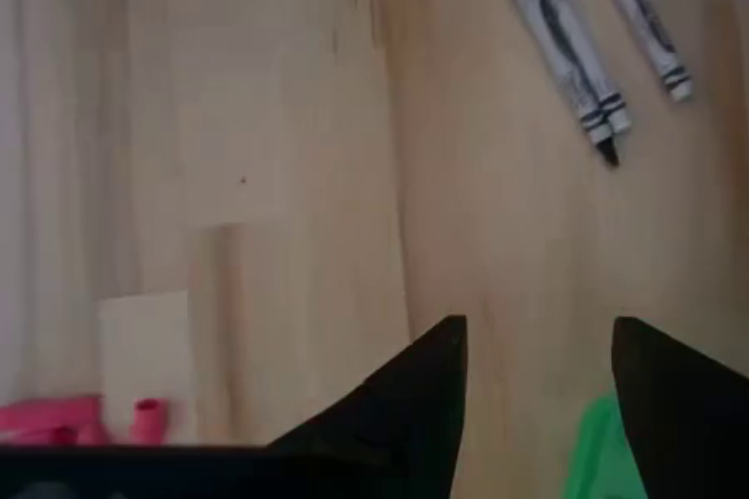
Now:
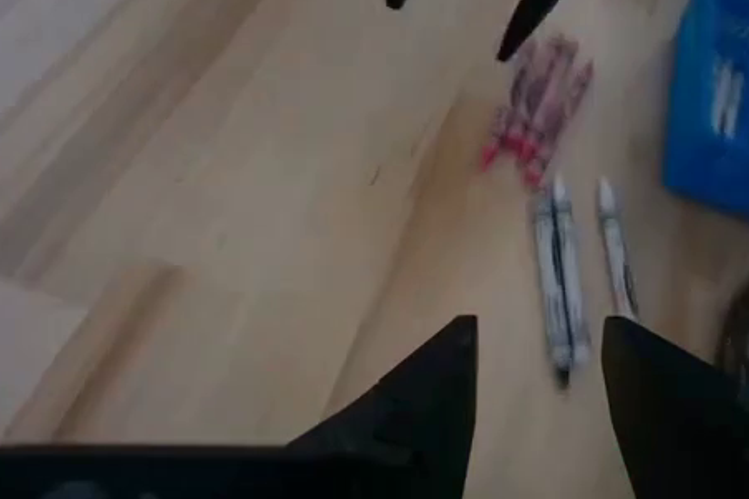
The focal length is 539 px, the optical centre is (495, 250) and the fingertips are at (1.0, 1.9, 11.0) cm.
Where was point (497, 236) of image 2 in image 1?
[484, 34]
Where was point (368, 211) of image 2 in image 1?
[347, 83]
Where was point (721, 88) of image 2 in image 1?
out of view
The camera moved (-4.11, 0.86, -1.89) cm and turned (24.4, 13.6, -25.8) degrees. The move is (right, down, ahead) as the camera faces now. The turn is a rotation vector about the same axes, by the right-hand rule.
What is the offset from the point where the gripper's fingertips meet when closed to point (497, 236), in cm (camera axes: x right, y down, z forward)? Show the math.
Match in image 1: (484, 34)
Lens distortion: small
Without the rotation = (484, 34) rotated by (-24.4, -13.6, 25.8) degrees = (402, 254)
Shift in x = 402 - 497 = -95 px
Pixels from centre = 402 - 495 = -93 px
Depth = (focal length · move right - pixels from centre · move ahead) / shift = (539 · (-4.11) - (-93) · (-1.89)) / (-95) = (-2215.29 - 175.77) / (-95) = -2391.06 / (-95) = 25.2 cm
Right of the camera = (x - centre x) · depth / focal length = (497 - 495) · 25.2 / 539 = 0.1 cm
Down from the camera = (y - centre y) · depth / focal length = (236 - 250) · 25.2 / 539 = -0.7 cm
From the fingertips = (right, down, depth) - fingertips = (0.1, -0.7, 25.2) - (1.0, 1.9, 11.0) = (-0.9, -2.6, 14.2) cm
Between the fingers? no
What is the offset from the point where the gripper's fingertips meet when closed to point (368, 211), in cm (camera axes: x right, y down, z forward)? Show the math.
Match in image 1: (347, 83)
Lens distortion: small
Without the rotation = (347, 83) rotated by (-24.4, -13.6, 25.8) degrees = (256, 230)
Shift in x = 256 - 368 = -112 px
Pixels from centre = 256 - 495 = -239 px
Depth = (focal length · move right - pixels from centre · move ahead) / shift = (539 · (-4.11) - (-239) · (-1.89)) / (-112) = (-2215.29 - 451.71) / (-112) = -2667 / (-112) = 23.8 cm
Right of the camera = (x - centre x) · depth / focal length = (368 - 495) · 23.8 / 539 = -5.6 cm
Down from the camera = (y - centre y) · depth / focal length = (211 - 250) · 23.8 / 539 = -1.7 cm
From the fingertips = (right, down, depth) - fingertips = (-5.6, -1.7, 23.8) - (1.0, 1.9, 11.0) = (-6.6, -3.6, 12.8) cm
Between the fingers? no
